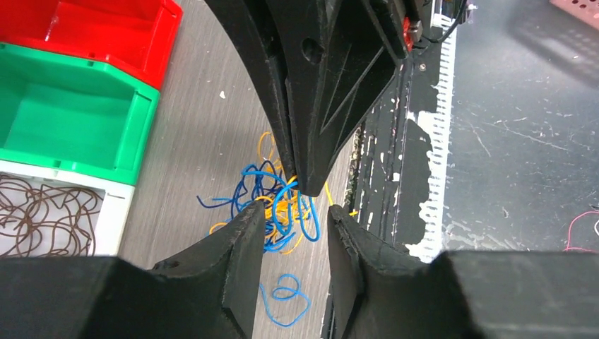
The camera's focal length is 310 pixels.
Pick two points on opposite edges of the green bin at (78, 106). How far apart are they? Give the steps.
Actual size ≈ 12.0 cm
Edges: (60, 168), (82, 58)
Size in pixels = sqrt((82 - 60)^2 + (168 - 58)^2) = 112 px
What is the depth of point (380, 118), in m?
0.44
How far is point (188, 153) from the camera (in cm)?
39.7
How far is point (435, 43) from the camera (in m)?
0.47
